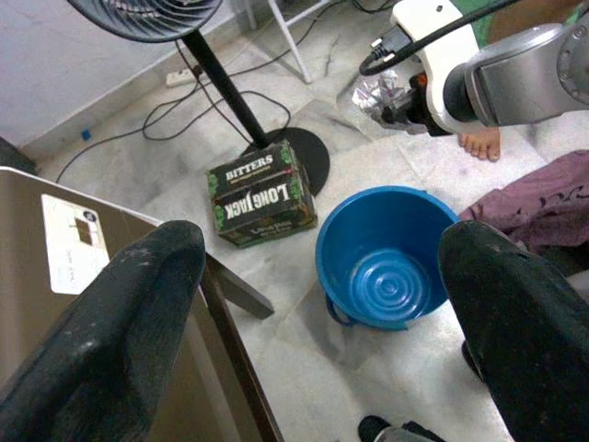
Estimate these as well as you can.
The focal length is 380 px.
- Need the farther of the spot at pixel (479, 425) and the spot at pixel (244, 191) from the camera.
- The spot at pixel (244, 191)
- Measure how much further back the spot at pixel (121, 34) is relative to the spot at pixel (179, 234). I need it in cm. A rough figure will do.
- 43 centimeters
- Which is further off, the spot at pixel (419, 328) or the spot at pixel (315, 203)?
- The spot at pixel (315, 203)
- Is the spot at pixel (423, 388) less than 100 centimeters from the camera? (Y/N)
- Y
- Estimate the real-world distance between the spot at pixel (179, 234) and the spot at pixel (121, 34). I need it in cm. A rough figure will do.
- 55 centimeters
- Now find how far the spot at pixel (479, 425) is from the spot at pixel (423, 388). I need it in cm. A rough figure will do.
- 11 centimeters
- What's the spatial distance between the spot at pixel (244, 191) and the spot at pixel (315, 203) (cm)? A rough figure will do.
- 20 centimeters
